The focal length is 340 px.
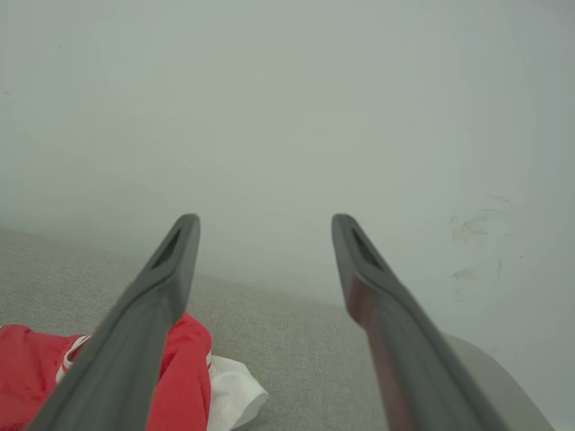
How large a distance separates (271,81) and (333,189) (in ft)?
0.677

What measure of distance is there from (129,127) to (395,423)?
602 mm

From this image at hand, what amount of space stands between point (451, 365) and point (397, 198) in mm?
544

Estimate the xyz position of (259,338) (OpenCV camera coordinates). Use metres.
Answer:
(-0.030, 0.129, 0.351)

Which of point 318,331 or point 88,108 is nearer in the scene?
point 318,331

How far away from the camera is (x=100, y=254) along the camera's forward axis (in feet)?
1.440

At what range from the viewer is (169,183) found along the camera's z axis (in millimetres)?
582

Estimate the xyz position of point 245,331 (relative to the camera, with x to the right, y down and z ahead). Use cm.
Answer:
(-4.6, 12.4, 35.5)

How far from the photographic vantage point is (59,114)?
0.548m

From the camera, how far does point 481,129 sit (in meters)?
0.547

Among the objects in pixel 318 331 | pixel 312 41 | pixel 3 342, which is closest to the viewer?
pixel 3 342

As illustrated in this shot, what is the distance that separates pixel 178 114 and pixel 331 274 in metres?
0.394

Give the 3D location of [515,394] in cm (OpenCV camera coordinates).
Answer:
(26.1, 20.5, 39.6)

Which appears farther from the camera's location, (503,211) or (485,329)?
(485,329)

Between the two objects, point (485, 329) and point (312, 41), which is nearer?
point (312, 41)

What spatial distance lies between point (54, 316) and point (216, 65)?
42.0 centimetres

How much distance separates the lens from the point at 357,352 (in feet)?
1.230

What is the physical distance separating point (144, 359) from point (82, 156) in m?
0.624

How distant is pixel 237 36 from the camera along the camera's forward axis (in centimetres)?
50.9

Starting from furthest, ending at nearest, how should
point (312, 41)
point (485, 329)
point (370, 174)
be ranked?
point (485, 329)
point (370, 174)
point (312, 41)

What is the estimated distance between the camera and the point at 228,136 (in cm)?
55.4

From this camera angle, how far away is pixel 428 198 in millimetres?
581

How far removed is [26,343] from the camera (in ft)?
0.829
